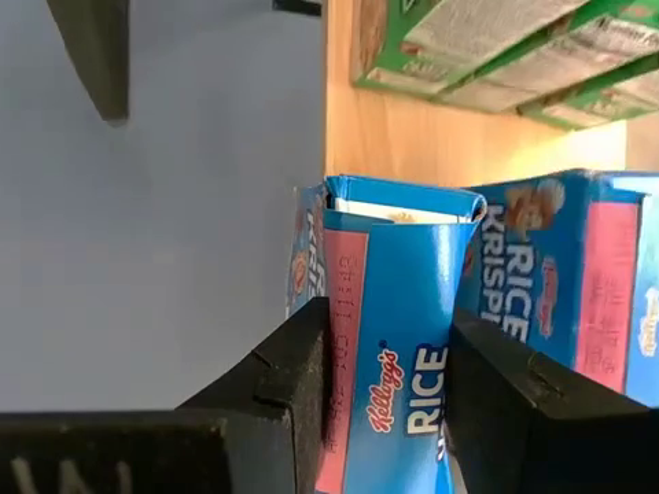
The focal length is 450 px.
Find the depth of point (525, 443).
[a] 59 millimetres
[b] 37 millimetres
a

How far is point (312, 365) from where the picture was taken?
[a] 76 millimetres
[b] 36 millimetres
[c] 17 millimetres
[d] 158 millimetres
a

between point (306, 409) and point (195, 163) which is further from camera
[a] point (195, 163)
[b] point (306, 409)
a

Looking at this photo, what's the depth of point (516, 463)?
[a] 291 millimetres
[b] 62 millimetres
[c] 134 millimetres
b

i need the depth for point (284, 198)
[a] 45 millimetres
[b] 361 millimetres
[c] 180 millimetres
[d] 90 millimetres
b

